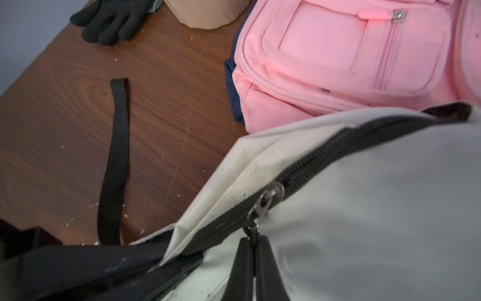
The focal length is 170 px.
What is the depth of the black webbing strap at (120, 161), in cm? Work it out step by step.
Real span ≈ 3.5 cm
Opposite edges: (107, 160), (129, 162)
Apparent span = √((129 − 107)² + (162 − 160)²) = 22 px
Distance from the camera = focal length × real span ÷ apparent span = 170 × 3.5 ÷ 22 = 27.0 cm
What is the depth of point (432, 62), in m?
0.159
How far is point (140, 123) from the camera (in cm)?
27.4
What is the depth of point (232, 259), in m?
0.143
